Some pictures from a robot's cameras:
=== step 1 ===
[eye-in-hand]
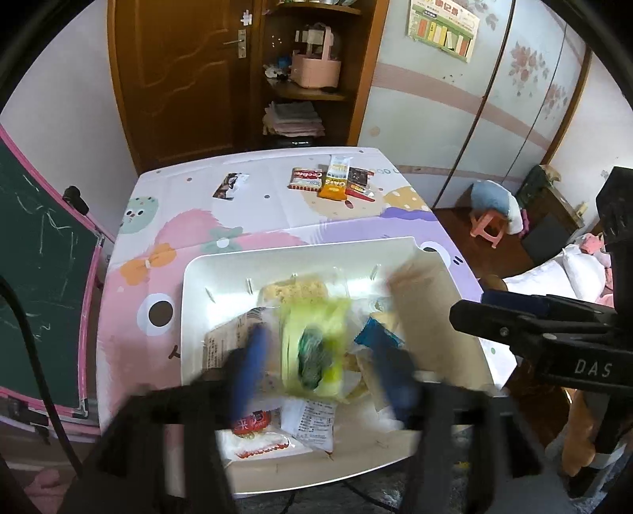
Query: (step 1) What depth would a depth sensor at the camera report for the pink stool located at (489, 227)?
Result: 1.448 metres.
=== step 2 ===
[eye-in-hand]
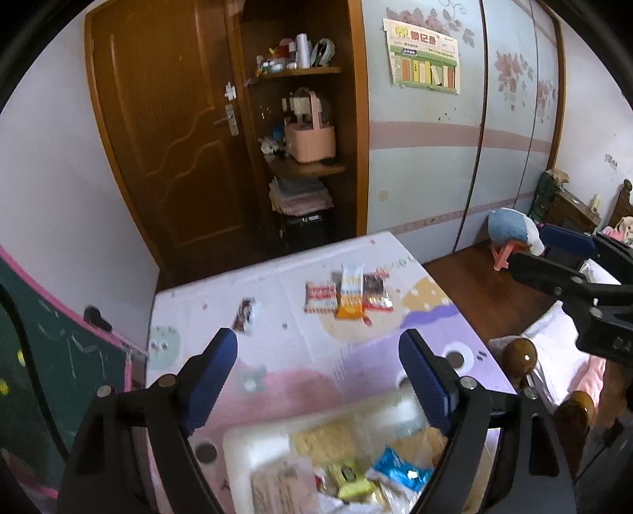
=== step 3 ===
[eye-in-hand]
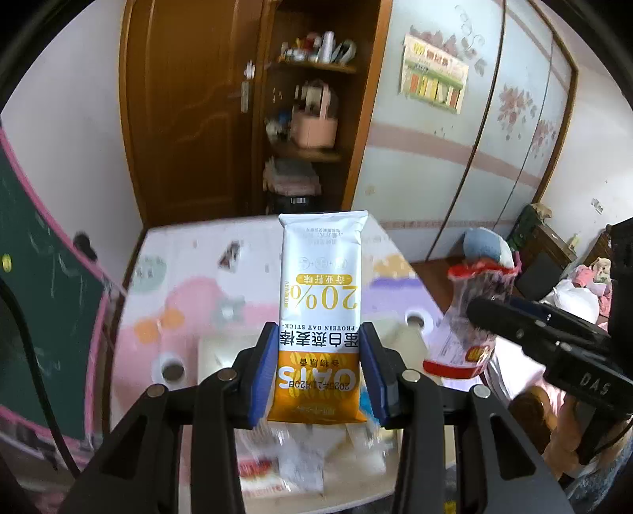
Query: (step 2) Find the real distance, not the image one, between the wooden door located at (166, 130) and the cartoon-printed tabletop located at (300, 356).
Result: 1.366 metres.
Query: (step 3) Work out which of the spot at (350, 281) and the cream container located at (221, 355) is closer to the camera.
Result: The spot at (350, 281).
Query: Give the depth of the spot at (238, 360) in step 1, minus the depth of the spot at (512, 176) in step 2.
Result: -1.122 metres.
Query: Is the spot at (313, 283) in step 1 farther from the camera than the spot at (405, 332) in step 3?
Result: No.
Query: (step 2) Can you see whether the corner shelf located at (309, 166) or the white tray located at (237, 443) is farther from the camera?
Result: The corner shelf.
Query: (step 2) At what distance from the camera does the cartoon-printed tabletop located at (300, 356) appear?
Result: 0.407 metres.
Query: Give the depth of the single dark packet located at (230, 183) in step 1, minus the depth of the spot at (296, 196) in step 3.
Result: -0.808 metres.
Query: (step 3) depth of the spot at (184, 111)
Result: 1.060 metres.
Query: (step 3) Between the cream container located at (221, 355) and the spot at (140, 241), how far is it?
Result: 1.531 metres.
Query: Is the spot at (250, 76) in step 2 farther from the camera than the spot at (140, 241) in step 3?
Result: No.
